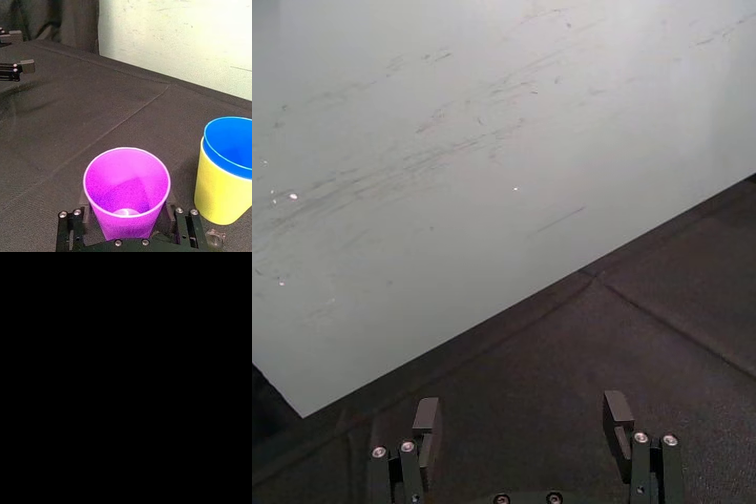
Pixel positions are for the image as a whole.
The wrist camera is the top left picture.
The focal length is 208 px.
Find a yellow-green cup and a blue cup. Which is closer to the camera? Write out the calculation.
Yellow-green cup: pixel (227, 199), depth ≈ 17.2 cm
Blue cup: pixel (242, 142), depth ≈ 19.3 cm
Compare the depths: 17.2 < 19.3
Closer to the camera: yellow-green cup
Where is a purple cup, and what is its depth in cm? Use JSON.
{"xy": [127, 194], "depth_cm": 20.7}
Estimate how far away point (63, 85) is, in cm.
46.2
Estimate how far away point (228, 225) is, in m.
0.203
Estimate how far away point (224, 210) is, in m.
0.184
